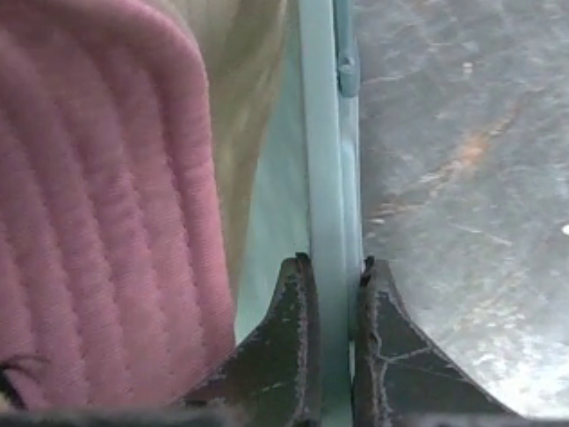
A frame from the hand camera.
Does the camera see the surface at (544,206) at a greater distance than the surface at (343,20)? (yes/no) Yes
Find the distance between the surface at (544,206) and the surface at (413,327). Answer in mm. 219 millimeters
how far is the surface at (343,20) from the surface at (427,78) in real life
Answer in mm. 197 millimeters
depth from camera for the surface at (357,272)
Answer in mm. 129 millimeters
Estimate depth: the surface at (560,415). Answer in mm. 299 millimeters
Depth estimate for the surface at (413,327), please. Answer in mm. 105 millimeters
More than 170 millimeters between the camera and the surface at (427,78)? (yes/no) Yes
